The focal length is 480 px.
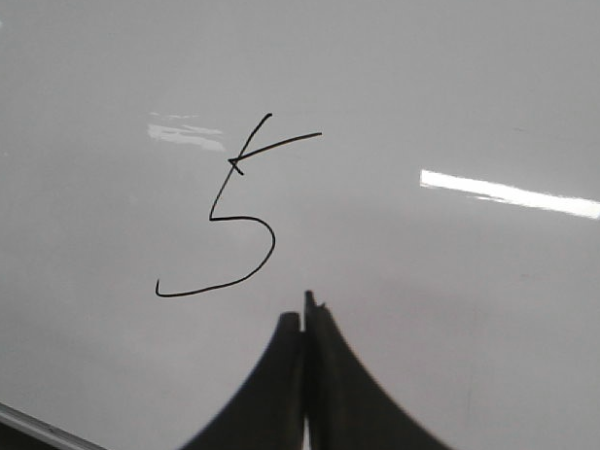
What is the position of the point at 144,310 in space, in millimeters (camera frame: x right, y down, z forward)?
(-141, 77, 437)

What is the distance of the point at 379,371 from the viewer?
0.38 meters

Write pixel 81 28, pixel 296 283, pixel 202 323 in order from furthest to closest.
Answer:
pixel 81 28, pixel 202 323, pixel 296 283

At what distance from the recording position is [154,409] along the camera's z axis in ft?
1.44

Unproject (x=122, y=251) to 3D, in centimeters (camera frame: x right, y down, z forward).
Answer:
(-16.4, 2.4, 44.2)

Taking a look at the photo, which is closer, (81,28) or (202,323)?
(202,323)

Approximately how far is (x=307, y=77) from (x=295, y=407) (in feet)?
1.12

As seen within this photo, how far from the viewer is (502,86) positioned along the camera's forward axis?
0.34 meters

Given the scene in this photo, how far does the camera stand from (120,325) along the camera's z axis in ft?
1.46

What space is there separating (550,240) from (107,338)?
38.3 centimetres

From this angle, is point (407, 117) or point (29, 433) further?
point (29, 433)

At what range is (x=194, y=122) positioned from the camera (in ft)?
1.36

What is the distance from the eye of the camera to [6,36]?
0.47 meters

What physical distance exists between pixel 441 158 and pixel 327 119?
0.09 metres

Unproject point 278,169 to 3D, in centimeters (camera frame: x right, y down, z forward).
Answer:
(-1.8, -4.6, 39.4)

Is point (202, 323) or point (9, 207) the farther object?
point (9, 207)

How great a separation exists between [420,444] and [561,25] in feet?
1.16

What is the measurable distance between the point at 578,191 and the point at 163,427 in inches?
15.23

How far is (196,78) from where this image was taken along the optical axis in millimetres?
414

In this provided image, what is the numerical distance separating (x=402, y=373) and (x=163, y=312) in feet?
0.69

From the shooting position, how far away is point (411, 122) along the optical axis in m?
0.36

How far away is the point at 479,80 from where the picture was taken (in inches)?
13.60

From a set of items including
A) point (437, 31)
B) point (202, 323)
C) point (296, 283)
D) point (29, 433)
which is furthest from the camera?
point (29, 433)
